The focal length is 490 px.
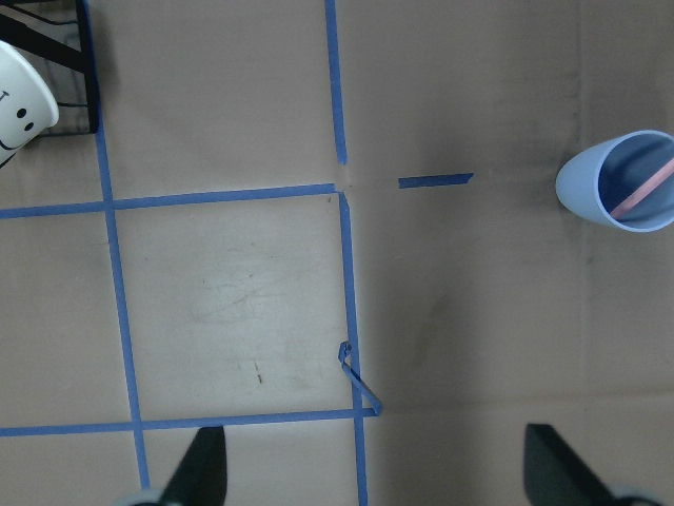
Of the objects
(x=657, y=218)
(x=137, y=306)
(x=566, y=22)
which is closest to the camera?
(x=657, y=218)

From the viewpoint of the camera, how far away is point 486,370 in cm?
50.9

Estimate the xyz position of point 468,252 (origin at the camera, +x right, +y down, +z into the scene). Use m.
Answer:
(0.128, 0.000, 0.493)

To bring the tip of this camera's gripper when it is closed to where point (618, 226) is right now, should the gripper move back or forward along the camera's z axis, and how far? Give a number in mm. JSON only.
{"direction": "forward", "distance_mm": 221}

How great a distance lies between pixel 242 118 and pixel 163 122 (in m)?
0.08

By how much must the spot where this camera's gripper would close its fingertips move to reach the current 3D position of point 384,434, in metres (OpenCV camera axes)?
(0.035, 0.137, 0.362)

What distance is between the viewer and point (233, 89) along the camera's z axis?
477mm

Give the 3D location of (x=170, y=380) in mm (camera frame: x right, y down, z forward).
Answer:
(-183, 136, 520)

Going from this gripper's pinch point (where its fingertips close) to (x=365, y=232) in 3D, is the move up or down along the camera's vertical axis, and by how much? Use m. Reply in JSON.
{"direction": "up", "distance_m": 0.079}

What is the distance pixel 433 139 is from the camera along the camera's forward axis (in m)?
0.48

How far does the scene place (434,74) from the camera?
18.52 inches

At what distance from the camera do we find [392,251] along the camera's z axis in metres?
0.49

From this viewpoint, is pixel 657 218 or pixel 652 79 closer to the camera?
pixel 657 218

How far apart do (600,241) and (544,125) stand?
0.13 metres

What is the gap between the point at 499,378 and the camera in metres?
0.51

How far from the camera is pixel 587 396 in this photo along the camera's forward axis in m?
0.51

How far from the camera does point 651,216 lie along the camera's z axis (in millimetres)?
405

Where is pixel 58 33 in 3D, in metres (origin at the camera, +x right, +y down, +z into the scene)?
(-0.275, -0.213, 0.470)

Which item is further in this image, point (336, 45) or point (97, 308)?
point (97, 308)

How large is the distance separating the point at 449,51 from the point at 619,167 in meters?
0.20

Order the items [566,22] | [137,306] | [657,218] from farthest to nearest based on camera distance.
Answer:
[137,306] → [566,22] → [657,218]

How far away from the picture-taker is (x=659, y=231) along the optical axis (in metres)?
0.49

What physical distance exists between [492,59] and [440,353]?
29.6 cm

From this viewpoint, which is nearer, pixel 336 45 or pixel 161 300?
pixel 336 45

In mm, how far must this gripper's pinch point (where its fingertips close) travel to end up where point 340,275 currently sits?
341

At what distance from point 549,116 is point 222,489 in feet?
1.49

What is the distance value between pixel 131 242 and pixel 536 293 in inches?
16.47
